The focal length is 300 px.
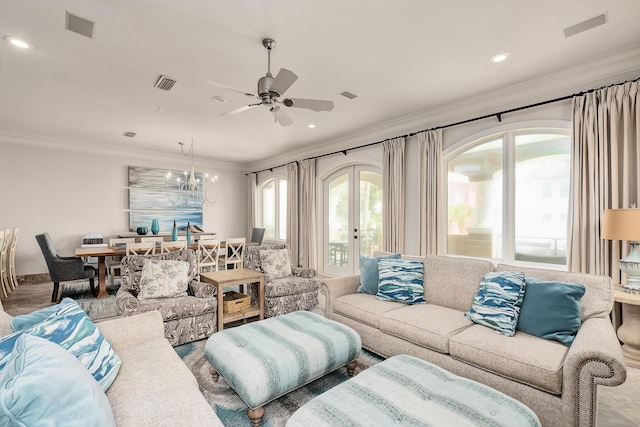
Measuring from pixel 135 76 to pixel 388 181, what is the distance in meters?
3.55

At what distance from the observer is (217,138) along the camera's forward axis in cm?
573

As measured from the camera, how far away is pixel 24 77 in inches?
127

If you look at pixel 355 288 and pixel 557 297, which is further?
pixel 355 288

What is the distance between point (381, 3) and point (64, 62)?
2986 mm

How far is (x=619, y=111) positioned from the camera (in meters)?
2.83

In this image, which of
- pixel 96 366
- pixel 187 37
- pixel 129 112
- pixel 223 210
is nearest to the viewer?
pixel 96 366

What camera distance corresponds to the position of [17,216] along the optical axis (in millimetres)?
5535

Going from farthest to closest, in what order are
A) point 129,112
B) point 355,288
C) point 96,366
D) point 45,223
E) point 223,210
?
point 223,210 > point 45,223 > point 129,112 > point 355,288 > point 96,366

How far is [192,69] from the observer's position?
3061 mm

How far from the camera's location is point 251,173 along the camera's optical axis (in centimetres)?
834

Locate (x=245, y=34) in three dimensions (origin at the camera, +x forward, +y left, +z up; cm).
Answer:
(247, 61, 146)

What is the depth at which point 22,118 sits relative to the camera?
4578 millimetres

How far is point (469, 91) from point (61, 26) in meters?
4.04

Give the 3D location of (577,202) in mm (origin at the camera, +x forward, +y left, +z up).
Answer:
(3049, -2597, 111)

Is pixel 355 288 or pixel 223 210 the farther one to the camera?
pixel 223 210

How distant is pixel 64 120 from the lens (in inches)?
184

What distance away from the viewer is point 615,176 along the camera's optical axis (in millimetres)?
2840

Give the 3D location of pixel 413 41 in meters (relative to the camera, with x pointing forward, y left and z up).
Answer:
(2.61, -0.81, 1.48)

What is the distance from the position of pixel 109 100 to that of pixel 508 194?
513cm

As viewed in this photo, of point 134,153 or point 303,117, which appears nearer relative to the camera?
point 303,117

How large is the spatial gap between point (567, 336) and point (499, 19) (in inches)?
91.4

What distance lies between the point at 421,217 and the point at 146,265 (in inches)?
136
